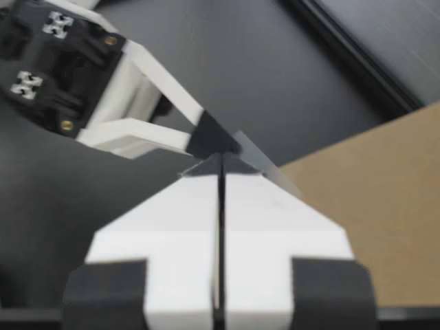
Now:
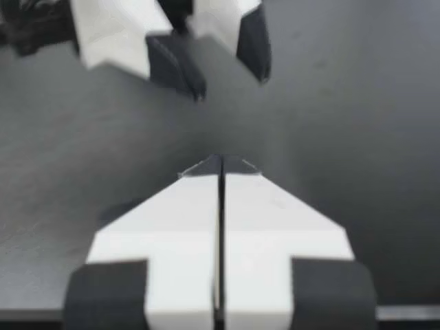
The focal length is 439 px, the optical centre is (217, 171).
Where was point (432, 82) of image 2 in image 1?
[244, 73]
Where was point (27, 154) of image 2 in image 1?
out of view
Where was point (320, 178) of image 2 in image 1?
[145, 179]
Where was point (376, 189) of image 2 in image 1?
hidden
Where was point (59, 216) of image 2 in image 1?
out of view
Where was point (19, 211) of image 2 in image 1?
out of view
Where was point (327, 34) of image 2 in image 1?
[145, 43]
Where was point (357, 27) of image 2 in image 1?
[172, 32]
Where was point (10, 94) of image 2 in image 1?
out of view
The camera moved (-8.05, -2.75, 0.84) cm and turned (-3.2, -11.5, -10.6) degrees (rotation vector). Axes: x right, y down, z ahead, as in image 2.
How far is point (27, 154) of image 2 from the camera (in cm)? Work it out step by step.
Same point in image 1: out of view, so can't triangulate
Estimated depth ≈ 47.0 cm
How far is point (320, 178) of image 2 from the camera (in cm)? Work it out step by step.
Same point in image 1: (145, 179)
Lens distortion: small
Without the rotation = (145, 179) rotated by (3.2, 11.5, 10.6) degrees = (235, 149)
Disparity in x = 235 - 320 = -85 px
Pixels from centre = 235 - 217 = 18 px
Depth = (focal length * move right - pixels from centre * move ahead) / disparity = (439 * (-8.05) - 18 * 0.84) / (-85) = (-3533.95 - 15.12) / (-85) = -3549.07 / (-85) = 41.8 cm
